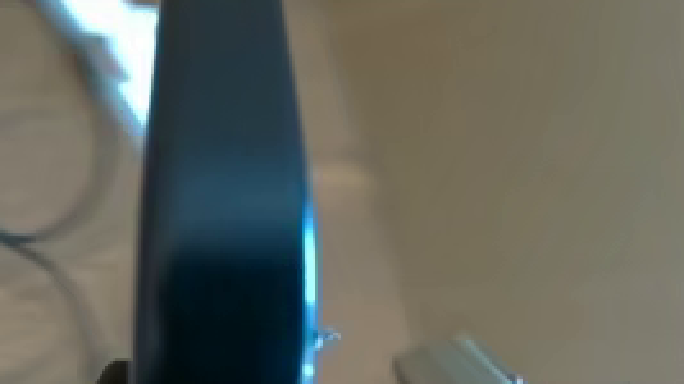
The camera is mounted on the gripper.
Operator: Relative to the point at (103, 221), how far back does the point at (375, 154) sit? No need to be exact.
Robot: 47 cm
Operator: What's the range from the camera to the point at (367, 331)? No need to be exact.
Robot: 102 cm
Operator: Which of the two, the point at (52, 160) or the point at (339, 331), is further from the camera?
Robot: The point at (339, 331)
Operator: please estimate depth for the point at (659, 316)
No need to be exact.
Robot: 103 cm
